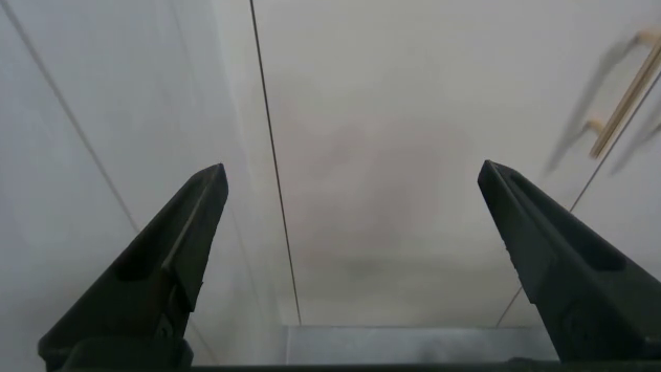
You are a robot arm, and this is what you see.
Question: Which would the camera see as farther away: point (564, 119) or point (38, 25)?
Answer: point (564, 119)

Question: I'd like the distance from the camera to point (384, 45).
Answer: 29.6 centimetres

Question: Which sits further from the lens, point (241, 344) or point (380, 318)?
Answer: point (380, 318)

